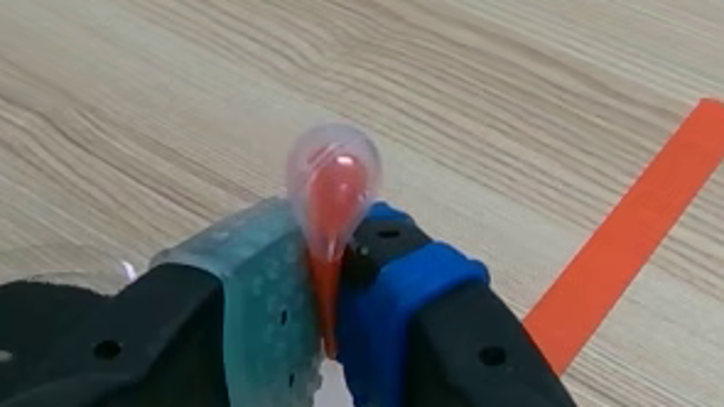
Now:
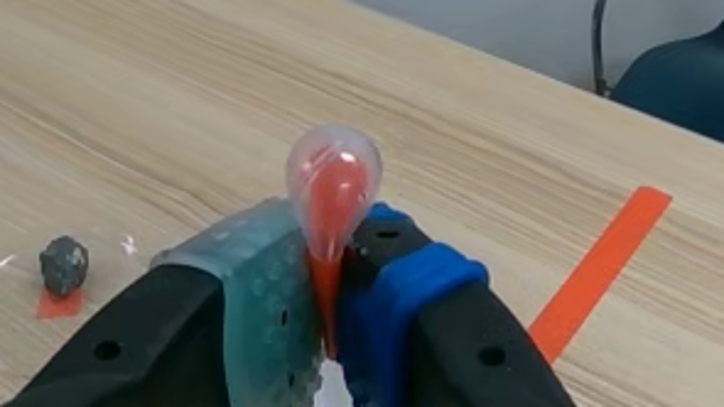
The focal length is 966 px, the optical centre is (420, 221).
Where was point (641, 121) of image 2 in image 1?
[710, 10]
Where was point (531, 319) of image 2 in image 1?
[527, 314]
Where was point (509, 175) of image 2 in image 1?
[508, 85]
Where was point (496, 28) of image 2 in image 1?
out of view
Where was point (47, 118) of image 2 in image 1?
out of view
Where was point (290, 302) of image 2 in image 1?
on the gripper
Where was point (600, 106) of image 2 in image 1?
out of view
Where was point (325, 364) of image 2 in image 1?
on the gripper
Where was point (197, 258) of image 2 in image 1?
on the gripper
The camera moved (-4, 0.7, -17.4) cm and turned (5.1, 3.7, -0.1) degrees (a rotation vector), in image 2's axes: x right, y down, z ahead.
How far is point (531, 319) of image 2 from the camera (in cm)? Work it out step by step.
Same point in image 1: (527, 314)
Lens distortion: small
Corrected for the turn = (527, 314) rotated by (-5.1, -3.7, 0.1) degrees = (465, 401)
Disparity in y = 401 - 319 = 82 px
Pixels from centre = 401 - 221 = 180 px
Depth = (focal length · move down - pixels from centre · move ahead) / disparity = (966 · 0.7 - 180 · (-17.4)) / 82 = (676.2 - (-3132)) / 82 = 3808.2 / 82 = 46.4 cm
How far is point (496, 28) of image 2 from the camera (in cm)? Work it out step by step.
Same point in image 1: out of view, so can't triangulate
Estimated depth ≈ 126.1 cm
